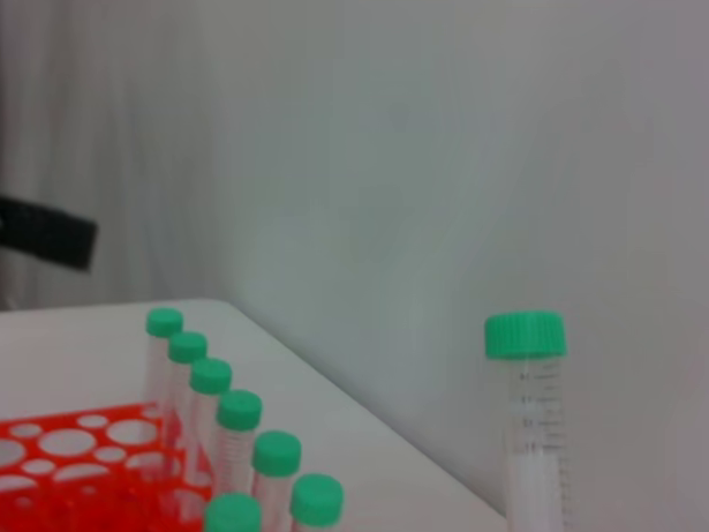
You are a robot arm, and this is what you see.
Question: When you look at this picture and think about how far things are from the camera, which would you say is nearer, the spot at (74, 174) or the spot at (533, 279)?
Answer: The spot at (533, 279).

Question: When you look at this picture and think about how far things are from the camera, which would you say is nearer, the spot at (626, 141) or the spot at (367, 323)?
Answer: The spot at (626, 141).

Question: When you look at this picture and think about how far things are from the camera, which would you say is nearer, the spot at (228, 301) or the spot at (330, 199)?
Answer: The spot at (330, 199).

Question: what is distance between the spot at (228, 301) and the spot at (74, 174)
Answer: Around 49 cm.

